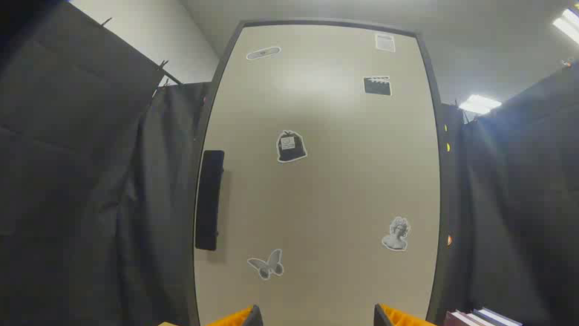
> what depth is the surface at (221, 38) at
a) 401 centimeters b) 200 centimeters
b
> Please tell me the depth of the surface at (512, 252) as seen from the camera.
a) 191 centimeters b) 338 centimeters c) 61 centimeters d) 108 centimeters
c
> Is the distance from the camera to the surface at (148, 151) greater than the distance to the surface at (497, 212)?
a) No b) Yes
b
> Determine whether the surface at (497, 162) is positioned farther from the camera than the surface at (160, 135).
a) Yes b) No
b
